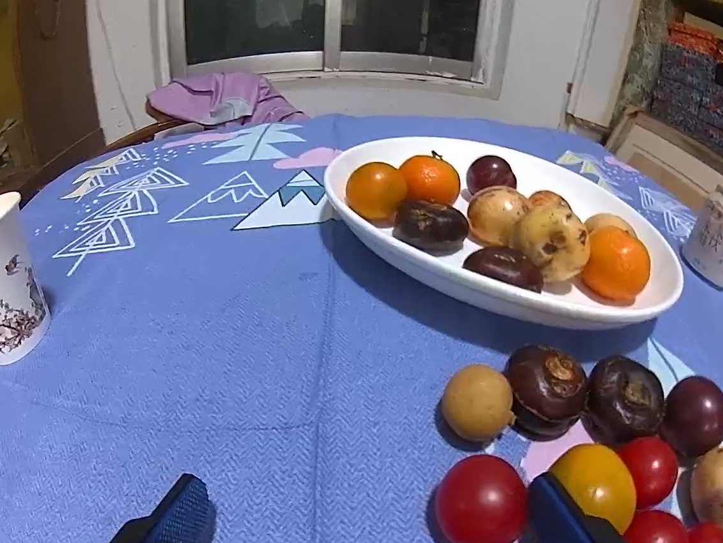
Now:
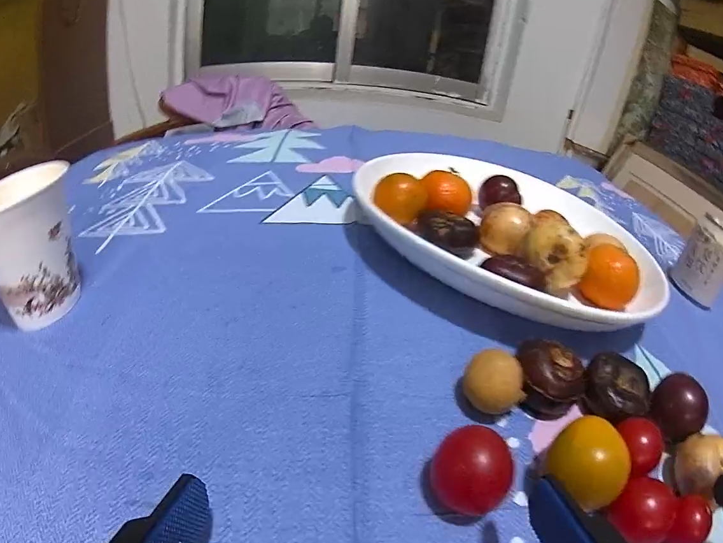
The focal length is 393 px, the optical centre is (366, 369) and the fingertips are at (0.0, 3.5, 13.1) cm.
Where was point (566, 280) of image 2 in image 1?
[566, 272]
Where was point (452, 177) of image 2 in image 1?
[434, 162]
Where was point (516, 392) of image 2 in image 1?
[504, 416]
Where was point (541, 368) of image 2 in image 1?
[535, 384]
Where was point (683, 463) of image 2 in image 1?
[700, 487]
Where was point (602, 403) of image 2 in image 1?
[608, 419]
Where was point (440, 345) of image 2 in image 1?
[419, 359]
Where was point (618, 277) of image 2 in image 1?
[625, 265]
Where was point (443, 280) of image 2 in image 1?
[424, 281]
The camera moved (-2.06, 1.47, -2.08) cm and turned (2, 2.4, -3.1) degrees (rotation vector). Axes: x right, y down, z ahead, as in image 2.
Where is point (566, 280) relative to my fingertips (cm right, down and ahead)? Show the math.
Match in image 1: (566, 272)
Lens distortion: too large to triangulate
Depth by eye ≈ 21.6 cm
Right of the camera ≈ 12.4 cm
Down from the camera ≈ -5.5 cm
From the fingertips = (right, down, depth) - fingertips = (12.4, -5.5, 21.6) - (0.0, 3.5, 13.1) = (12.4, -9.0, 8.5) cm
Between the fingers? no
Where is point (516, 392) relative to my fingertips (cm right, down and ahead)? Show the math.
Match in image 1: (504, 416)
Lens distortion: small
Without the rotation = (504, 416) rotated by (-2, -2.4, 3.1) degrees = (483, 436)
Disparity in y = 436 - 392 = 44 px
Pixels from centre = 436 - 369 = 67 px
Depth = (focal length × move down - pixels from centre × move ahead) / disparity = (393 × 1.47 - 67 × (-2.08)) / 44 = (577.71 - (-139.36)) / 44 = 717.07 / 44 = 16.3 cm
Right of the camera ≈ 6.6 cm
Down from the camera ≈ 1.0 cm
From the fingertips = (right, down, depth) - fingertips = (6.6, 1.0, 16.3) - (0.0, 3.5, 13.1) = (6.6, -2.5, 3.2) cm
Between the fingers? no
